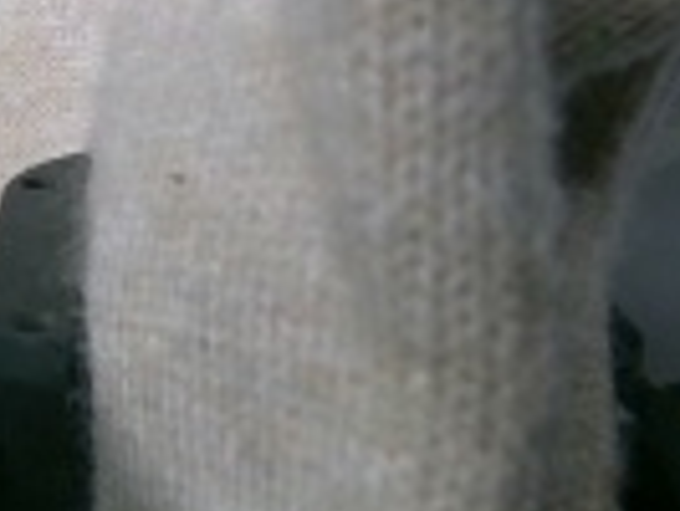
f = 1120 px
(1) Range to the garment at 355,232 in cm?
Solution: 5.8 centimeters or so.
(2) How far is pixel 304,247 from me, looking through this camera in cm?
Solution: It's 6.1 centimeters away.
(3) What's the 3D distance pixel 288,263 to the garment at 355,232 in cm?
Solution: It's about 0.6 centimeters.
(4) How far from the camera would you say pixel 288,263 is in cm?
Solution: Maybe 6.2 centimeters.
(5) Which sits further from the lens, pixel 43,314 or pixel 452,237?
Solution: Pixel 43,314 is the farther one.
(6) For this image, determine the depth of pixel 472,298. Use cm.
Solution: 5.8 centimeters or so.
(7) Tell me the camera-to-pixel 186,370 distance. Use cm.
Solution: It's 6.9 centimeters away.
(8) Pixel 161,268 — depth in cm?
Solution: About 7.1 centimeters from the camera.
